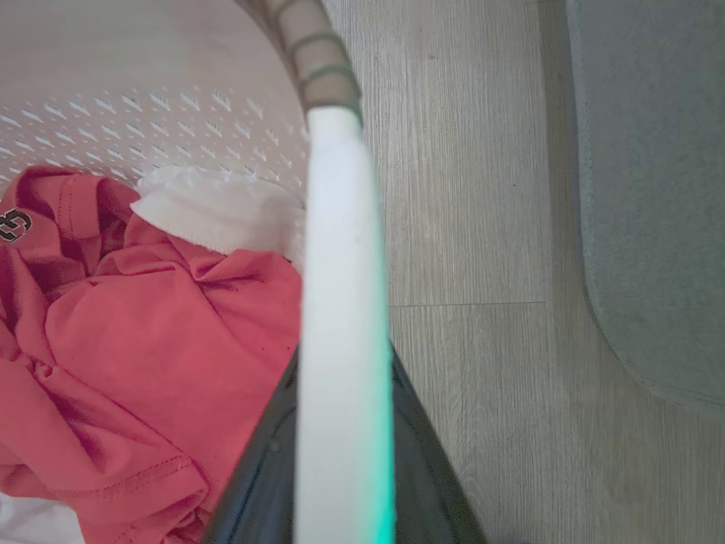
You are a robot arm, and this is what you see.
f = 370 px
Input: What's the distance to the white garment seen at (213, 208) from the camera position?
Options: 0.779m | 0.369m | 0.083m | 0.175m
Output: 0.175m
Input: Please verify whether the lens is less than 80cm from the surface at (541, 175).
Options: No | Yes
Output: Yes
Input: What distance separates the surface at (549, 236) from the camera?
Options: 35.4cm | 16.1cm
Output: 35.4cm
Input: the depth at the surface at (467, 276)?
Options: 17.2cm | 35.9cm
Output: 35.9cm
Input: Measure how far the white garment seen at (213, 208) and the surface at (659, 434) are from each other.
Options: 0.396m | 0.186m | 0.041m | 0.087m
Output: 0.396m
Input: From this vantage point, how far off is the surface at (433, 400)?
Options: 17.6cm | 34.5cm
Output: 34.5cm
